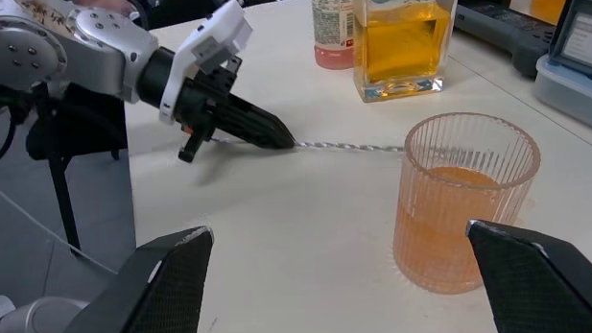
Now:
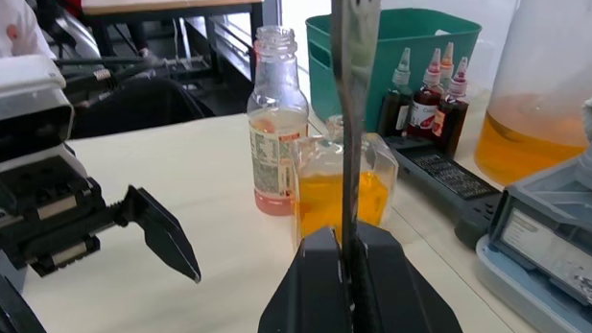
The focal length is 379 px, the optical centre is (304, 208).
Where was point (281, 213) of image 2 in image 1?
[342, 66]
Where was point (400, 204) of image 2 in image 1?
[455, 52]
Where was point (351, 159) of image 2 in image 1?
moved
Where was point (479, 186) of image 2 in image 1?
[536, 24]
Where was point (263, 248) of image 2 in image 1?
[330, 91]
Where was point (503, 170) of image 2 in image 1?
hidden
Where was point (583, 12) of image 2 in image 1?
out of view
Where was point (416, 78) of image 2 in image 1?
out of view
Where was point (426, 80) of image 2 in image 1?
out of view
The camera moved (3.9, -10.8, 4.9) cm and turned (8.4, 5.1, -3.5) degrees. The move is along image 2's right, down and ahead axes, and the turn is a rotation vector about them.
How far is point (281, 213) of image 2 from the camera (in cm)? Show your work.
In image 1: (342, 66)
Lens distortion: small
Corrected for the turn = (342, 66) rotated by (-8.4, -5.1, 3.5) degrees = (314, 128)
Shift in y = 128 - 213 = -85 px
Pixels from centre = 128 - 208 = -80 px
Depth = (focal length * move down - pixels from centre * move ahead) / shift = (379 * (-10.8) - (-80) * 4.9) / (-85) = (-4093.2 - (-392)) / (-85) = -3701.2 / (-85) = 43.5 cm
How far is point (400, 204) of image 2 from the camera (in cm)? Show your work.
In image 1: (455, 52)
Lens distortion: small
Corrected for the turn = (455, 52) rotated by (-8.4, -5.1, 3.5) degrees = (418, 125)
Shift in y = 125 - 204 = -79 px
Pixels from centre = 125 - 208 = -83 px
Depth = (focal length * move down - pixels from centre * move ahead) / shift = (379 * (-10.8) - (-83) * 4.9) / (-79) = (-4093.2 - (-406.7)) / (-79) = -3686.5 / (-79) = 46.7 cm
